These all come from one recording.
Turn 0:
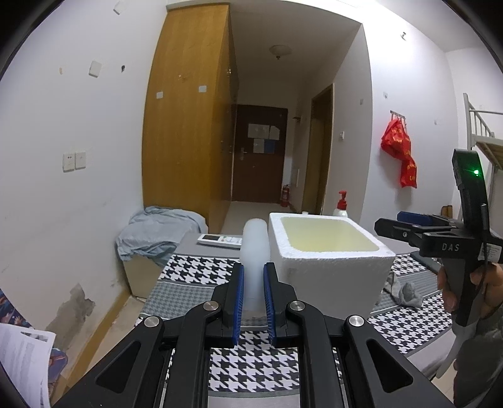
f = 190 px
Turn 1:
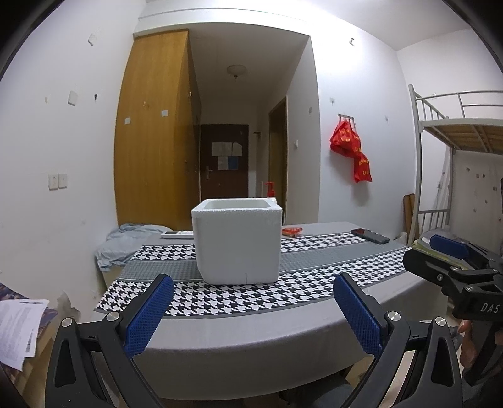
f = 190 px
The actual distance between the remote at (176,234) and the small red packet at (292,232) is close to 42.7 cm.
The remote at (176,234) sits 67.9 cm from the camera.
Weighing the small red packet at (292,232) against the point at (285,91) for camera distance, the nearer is the small red packet at (292,232).
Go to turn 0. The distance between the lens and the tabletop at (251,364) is 22.3 cm.
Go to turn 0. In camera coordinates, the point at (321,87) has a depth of 217.5 cm.
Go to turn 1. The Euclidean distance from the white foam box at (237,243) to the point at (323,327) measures 22.2 cm.
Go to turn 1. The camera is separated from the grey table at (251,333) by 26.0 cm.
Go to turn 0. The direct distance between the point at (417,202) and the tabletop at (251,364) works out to 213.1 cm.
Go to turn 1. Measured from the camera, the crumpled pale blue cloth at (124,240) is 125.3 cm away.
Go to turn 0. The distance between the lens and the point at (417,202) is 145.0 cm.
